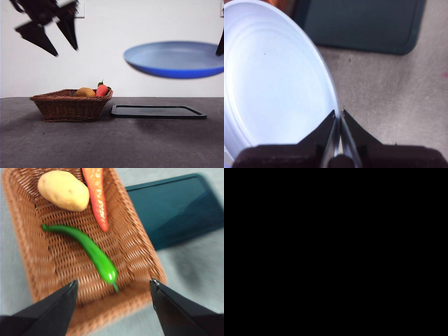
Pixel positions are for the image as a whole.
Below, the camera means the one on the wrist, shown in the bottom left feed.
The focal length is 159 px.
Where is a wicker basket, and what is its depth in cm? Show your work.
Location: (140, 256)
Edges: (23, 262), (134, 209)
Size in pixels = √((134 − 23)² + (262 − 209)²) = 123 px
Actual size ≈ 20.2 cm
Distance = focal length × actual size ÷ size in pixels = 159 × 20.2 ÷ 123 = 26.1 cm
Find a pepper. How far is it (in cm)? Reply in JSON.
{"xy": [89, 250], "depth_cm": 27.9}
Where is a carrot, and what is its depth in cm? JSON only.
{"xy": [98, 200], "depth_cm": 30.2}
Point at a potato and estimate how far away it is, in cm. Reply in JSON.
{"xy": [63, 190], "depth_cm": 27.2}
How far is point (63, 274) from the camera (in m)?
0.28
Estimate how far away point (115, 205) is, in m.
0.31
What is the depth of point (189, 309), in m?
0.08
